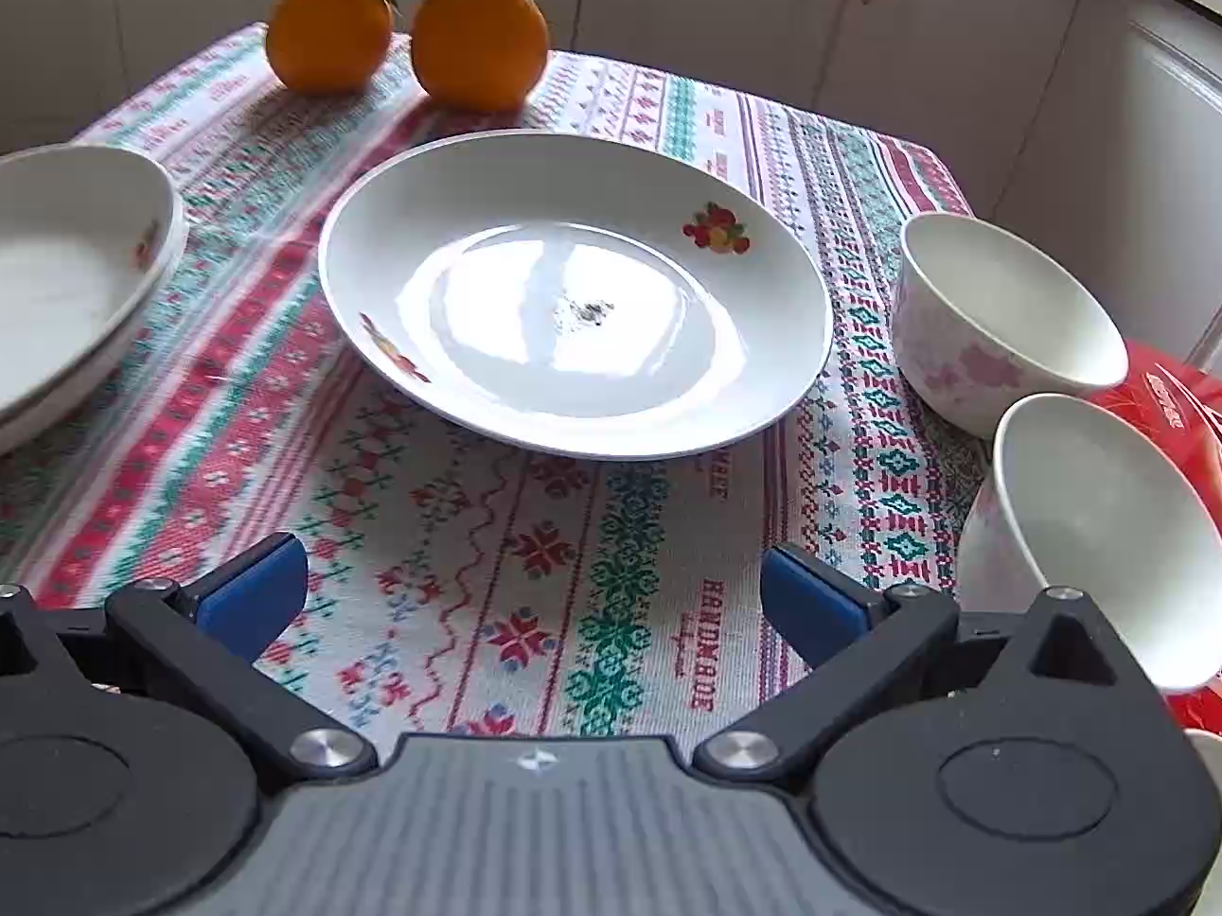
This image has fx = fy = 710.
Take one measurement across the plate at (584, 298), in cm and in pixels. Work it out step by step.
Actual span ≈ 17.6 cm
Edges: (321, 245), (829, 346)
Span in the image = √((829 − 321)² + (346 − 245)²) = 518 px
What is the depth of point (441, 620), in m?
0.177
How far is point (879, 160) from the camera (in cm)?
43.3
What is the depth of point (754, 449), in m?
0.231
